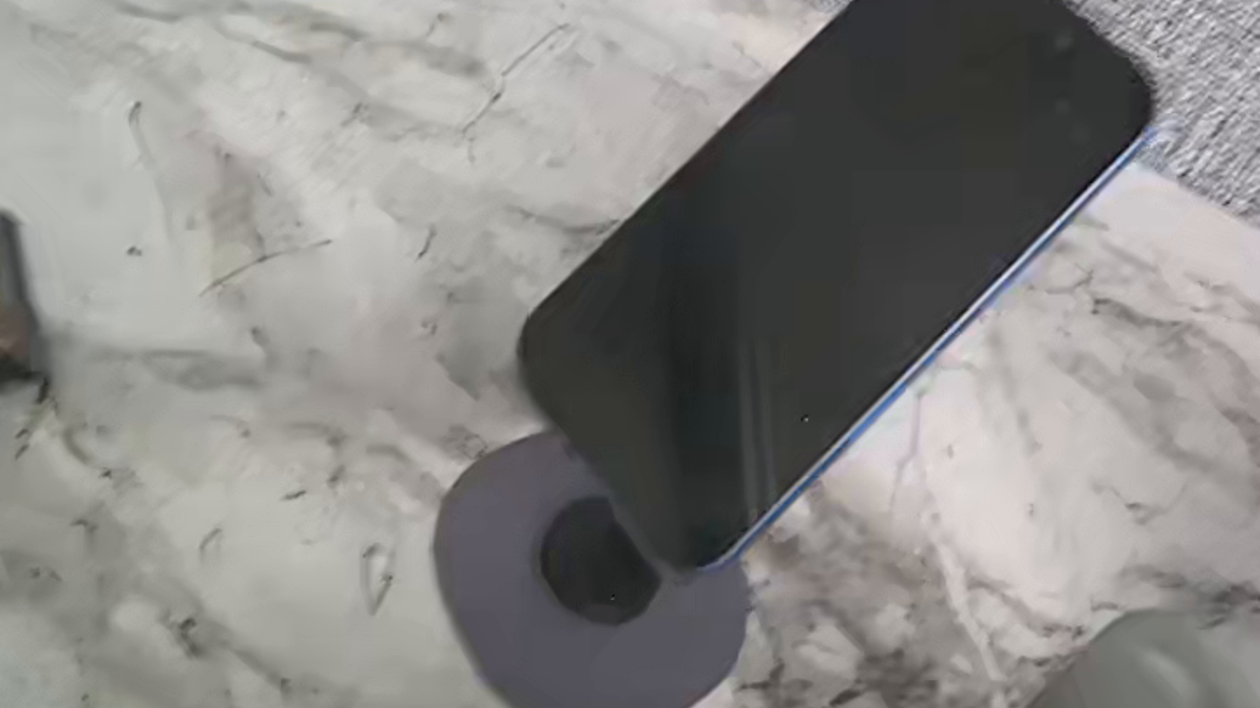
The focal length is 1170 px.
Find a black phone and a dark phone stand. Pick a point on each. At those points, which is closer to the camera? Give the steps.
Black phone: pixel (883, 185), depth ~ 25.7 cm
Dark phone stand: pixel (592, 635), depth ~ 29.3 cm
Compare the depths: 25.7 < 29.3
Closer: black phone
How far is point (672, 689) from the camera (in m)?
0.294
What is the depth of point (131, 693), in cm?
24.4
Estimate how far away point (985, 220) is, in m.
0.251
